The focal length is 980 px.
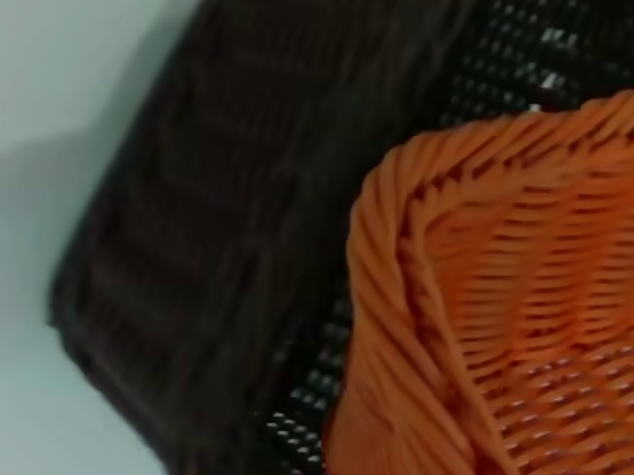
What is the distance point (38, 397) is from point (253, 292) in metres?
0.12

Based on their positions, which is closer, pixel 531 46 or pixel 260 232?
pixel 260 232

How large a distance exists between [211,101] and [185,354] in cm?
8.0

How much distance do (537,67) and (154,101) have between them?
0.20 meters

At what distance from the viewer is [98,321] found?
27.3 centimetres

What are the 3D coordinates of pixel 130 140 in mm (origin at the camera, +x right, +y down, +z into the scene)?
(-56, -29, 296)

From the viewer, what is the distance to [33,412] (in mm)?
314

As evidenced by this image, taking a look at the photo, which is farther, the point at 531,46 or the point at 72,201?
the point at 531,46

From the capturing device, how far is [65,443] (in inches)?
13.14

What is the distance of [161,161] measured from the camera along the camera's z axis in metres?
0.28

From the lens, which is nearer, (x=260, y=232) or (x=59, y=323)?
(x=260, y=232)

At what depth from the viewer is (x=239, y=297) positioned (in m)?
0.23

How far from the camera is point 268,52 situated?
27.2cm

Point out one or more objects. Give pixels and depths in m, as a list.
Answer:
- brown basket (312, 218): 0.233 m

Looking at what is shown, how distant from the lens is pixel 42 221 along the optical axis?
11.29 inches

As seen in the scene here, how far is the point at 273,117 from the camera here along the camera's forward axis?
258 mm

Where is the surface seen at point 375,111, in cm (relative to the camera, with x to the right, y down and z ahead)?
(1.4, -3.0, 23.6)

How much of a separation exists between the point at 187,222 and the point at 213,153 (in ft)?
0.07
